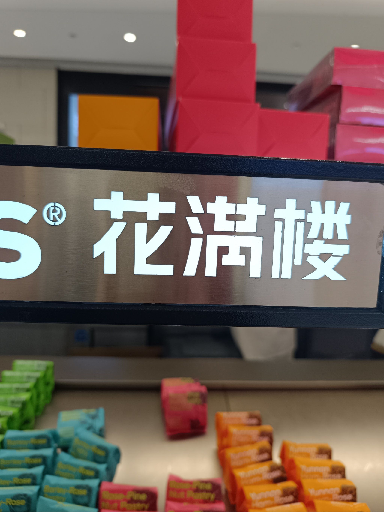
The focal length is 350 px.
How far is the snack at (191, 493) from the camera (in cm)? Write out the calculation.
Endpoints: (166, 494), (222, 494)
Physical size ≈ 8.1 cm
Apparent size = 222 − 166 = 56 px
Distance from the camera = focal length × physical size ÷ apparent size = 350 × 8.1 ÷ 56 = 50.6 cm
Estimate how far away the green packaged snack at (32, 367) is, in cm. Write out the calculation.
Endpoints: (13, 360), (53, 390)
Physical size ≈ 11.0 cm
Apparent size = √((53 − 13)² + (390 − 360)²) = 50 px
Distance from the camera = focal length × physical size ÷ apparent size = 350 × 11.0 ÷ 50 = 77.0 cm
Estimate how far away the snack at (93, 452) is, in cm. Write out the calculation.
Endpoints: (72, 440), (116, 465)
Physical size ≈ 8.4 cm
Apparent size = √((116 − 72)² + (465 − 440)²) = 51 px
Distance from the camera = focal length × physical size ÷ apparent size = 350 × 8.4 ÷ 51 = 57.6 cm
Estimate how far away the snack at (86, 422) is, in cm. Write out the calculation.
Endpoints: (57, 428), (104, 428)
Physical size ≈ 9.3 cm
Apparent size = 104 − 57 = 47 px
Distance from the camera = focal length × physical size ÷ apparent size = 350 × 9.3 ÷ 47 = 69.3 cm
